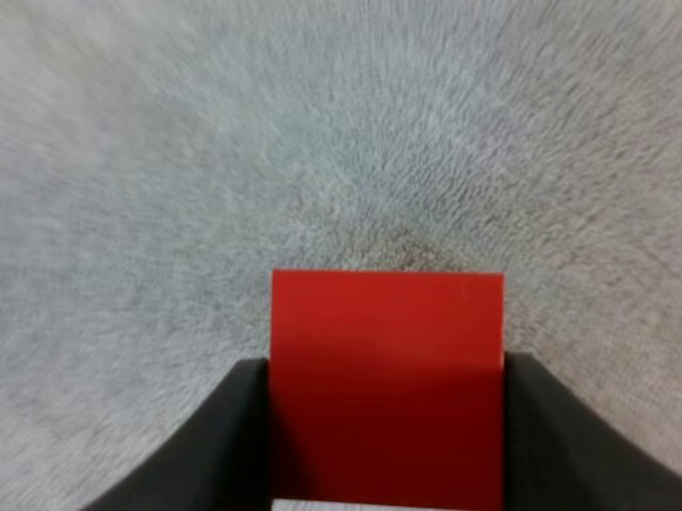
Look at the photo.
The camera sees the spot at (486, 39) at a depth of 22.4 centimeters.
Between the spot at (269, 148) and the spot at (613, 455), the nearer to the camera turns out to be the spot at (613, 455).
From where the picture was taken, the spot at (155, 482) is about 8.2 centimeters away.
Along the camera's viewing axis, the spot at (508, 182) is 22.2 centimeters out.
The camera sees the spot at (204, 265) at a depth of 23.0 centimeters.
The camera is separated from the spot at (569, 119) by 22.0 centimeters.
